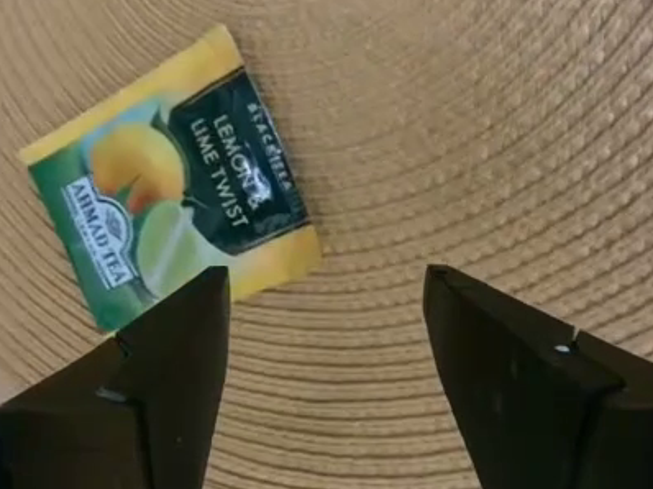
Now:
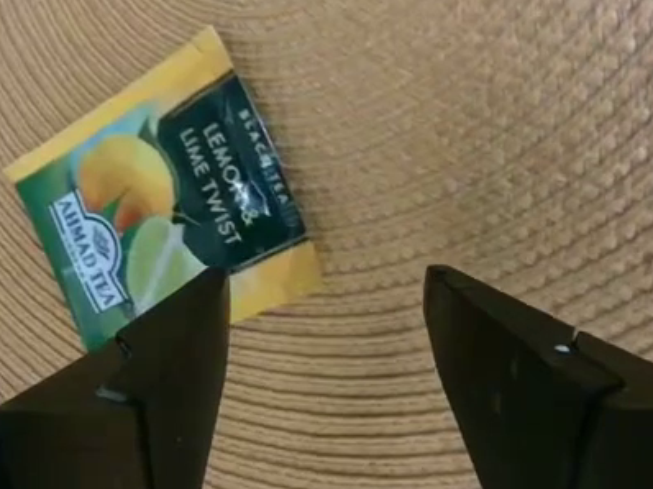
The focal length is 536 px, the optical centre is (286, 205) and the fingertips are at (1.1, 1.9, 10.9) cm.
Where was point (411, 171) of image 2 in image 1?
[403, 163]
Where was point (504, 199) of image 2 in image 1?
[486, 190]
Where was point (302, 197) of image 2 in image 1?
[304, 185]
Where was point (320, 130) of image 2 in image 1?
[321, 124]
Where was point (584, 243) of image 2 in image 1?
[555, 230]
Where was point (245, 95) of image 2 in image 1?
[252, 90]
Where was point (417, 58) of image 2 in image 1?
[412, 61]
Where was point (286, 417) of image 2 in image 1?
[283, 385]
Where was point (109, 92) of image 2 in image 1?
[121, 83]
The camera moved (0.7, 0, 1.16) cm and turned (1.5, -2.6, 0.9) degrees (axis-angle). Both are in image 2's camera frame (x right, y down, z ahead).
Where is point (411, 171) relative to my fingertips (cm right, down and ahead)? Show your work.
Same point in image 1: (403, 163)
Lens distortion: small
Without the rotation = (403, 163) rotated by (-1.5, 2.6, -0.9) degrees = (428, 175)
Parallax in x = 428 - 411 = 17 px
Pixels from centre = 428 - 286 = 142 px
Depth = (focal length · move right - pixels from centre · move ahead) / parallax = (536 · 0.7 - 142 · 1.16) / 17 = (375.2 - 164.72) / 17 = 210.48 / 17 = 12.4 cm
Right of the camera = (x - centre x) · depth / focal length = (411 - 286) · 12.4 / 536 = 2.9 cm
Down from the camera = (y - centre y) · depth / focal length = (171 - 205) · 12.4 / 536 = -0.8 cm
Offset = (right, down, depth) - fingertips = (2.9, -0.8, 12.4) - (1.1, 1.9, 10.9) = (1.8, -2.7, 1.5) cm
Would the fingertips close on that exact spot? no
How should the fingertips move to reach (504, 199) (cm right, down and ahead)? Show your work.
Same point in image 1: (486, 190)
Lens distortion: small
Without the rotation = (486, 190) rotated by (-1.5, 2.6, -0.9) degrees = (514, 201)
Parallax in x = 514 - 504 = 10 px
Pixels from centre = 514 - 286 = 228 px
Depth = (focal length · move right - pixels from centre · move ahead) / parallax = (536 · 0.7 - 228 · 1.16) / 10 = (375.2 - 264.48) / 10 = 110.72 / 10 = 11.1 cm
Right of the camera = (x - centre x) · depth / focal length = (504 - 286) · 11.1 / 536 = 4.5 cm
Down from the camera = (y - centre y) · depth / focal length = (199 - 205) · 11.1 / 536 = -0.1 cm
Offset = (right, down, depth) - fingertips = (4.5, -0.1, 11.1) - (1.1, 1.9, 10.9) = (3.4, -2.0, 0.2) cm
Would the fingertips close on that exact spot? no
